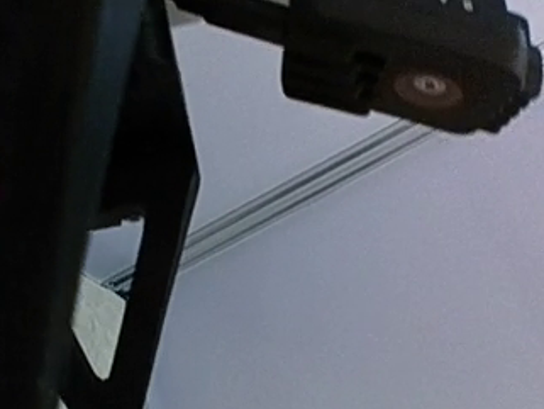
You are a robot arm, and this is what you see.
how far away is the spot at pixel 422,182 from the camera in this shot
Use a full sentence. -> The distance between the lens and the spot at pixel 422,182 is 73.9 cm.
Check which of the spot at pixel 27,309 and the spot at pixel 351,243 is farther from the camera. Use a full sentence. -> Ranking the spot at pixel 27,309 and the spot at pixel 351,243 by depth, the farther comes out as the spot at pixel 351,243.
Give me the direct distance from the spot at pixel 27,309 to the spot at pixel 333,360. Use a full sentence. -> The distance of the spot at pixel 27,309 from the spot at pixel 333,360 is about 64.6 cm.
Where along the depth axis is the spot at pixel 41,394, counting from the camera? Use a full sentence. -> Seen from the camera, the spot at pixel 41,394 lies at a depth of 5.8 cm.
